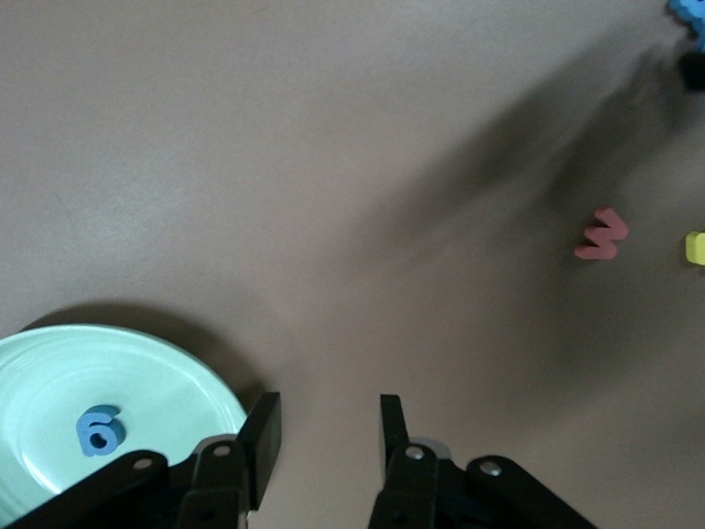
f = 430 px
The surface at (x=513, y=334) has a depth from the camera of 11.8 inches.
The depth of the surface at (x=524, y=454) is 12.9 inches.
The depth of the surface at (x=57, y=214) is 9.7 inches.
The photo places the surface at (x=150, y=20) at a depth of 8.9 inches.
